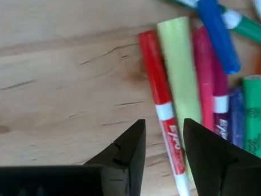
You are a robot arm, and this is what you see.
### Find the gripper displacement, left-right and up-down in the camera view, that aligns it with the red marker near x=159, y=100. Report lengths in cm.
0.4 to the left / 1.0 up

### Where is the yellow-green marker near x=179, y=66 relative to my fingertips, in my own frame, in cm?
0.8 to the right / 3.2 up / 1.7 forward

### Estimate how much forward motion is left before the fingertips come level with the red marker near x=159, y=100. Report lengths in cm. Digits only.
1.5

